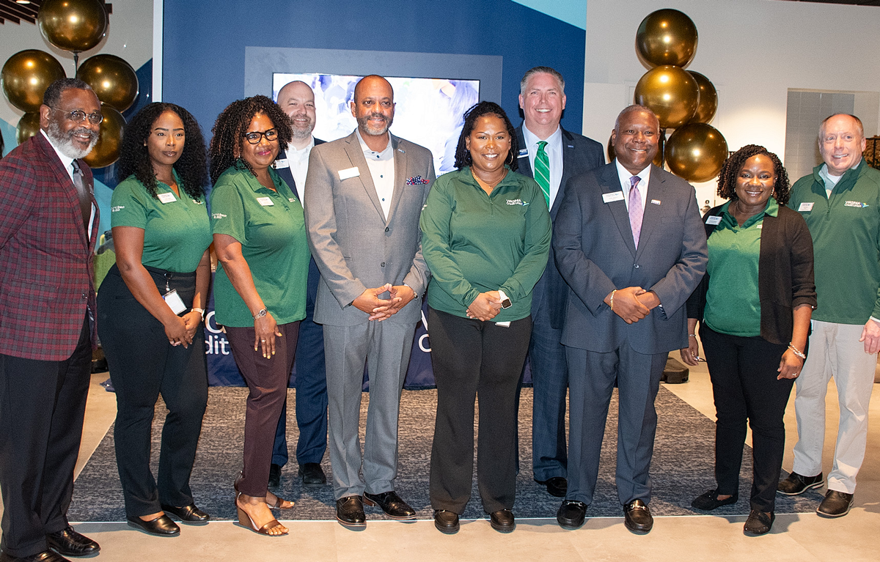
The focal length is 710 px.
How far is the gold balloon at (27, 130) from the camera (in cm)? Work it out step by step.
Edges: (26, 112), (26, 140)
Actual span ≈ 21.2 cm
Apparent span = 140 - 112 = 28 px
Depth = focal length × actual span / apparent span = 710 × 21.2 / 28 = 537.6 cm
